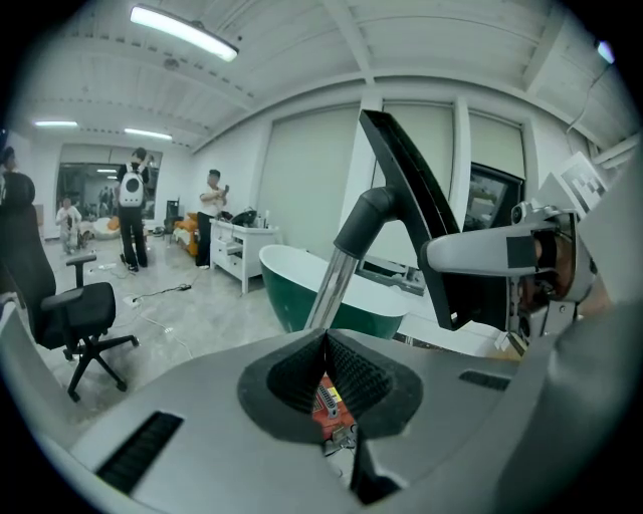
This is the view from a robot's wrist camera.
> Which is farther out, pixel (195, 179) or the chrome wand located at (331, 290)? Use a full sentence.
In terms of distance to the camera, between pixel (195, 179) and the chrome wand located at (331, 290) the larger belongs to pixel (195, 179).
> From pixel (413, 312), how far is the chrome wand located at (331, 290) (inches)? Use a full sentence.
The distance separating pixel (413, 312) and the chrome wand located at (331, 290) is roughly 55.8 in.
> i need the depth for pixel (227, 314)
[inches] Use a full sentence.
In this image, the depth of pixel (227, 314) is roughly 48.6 in.
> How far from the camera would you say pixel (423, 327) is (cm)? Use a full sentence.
The distance between the lens and pixel (423, 327) is 118.2 cm.
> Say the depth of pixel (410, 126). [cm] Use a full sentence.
In camera coordinates, pixel (410, 126) has a depth of 118.5 cm.
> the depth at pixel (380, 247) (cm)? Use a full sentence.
In this image, the depth of pixel (380, 247) is roughly 152.0 cm.
